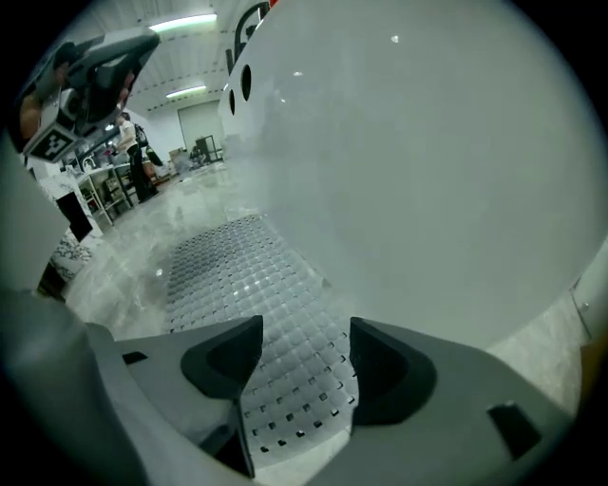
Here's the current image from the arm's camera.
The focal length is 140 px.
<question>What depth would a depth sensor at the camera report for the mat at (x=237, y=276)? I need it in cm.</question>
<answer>33.1 cm</answer>
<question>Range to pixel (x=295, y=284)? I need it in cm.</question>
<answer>30.6 cm</answer>
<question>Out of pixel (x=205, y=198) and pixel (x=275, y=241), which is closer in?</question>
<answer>pixel (x=275, y=241)</answer>
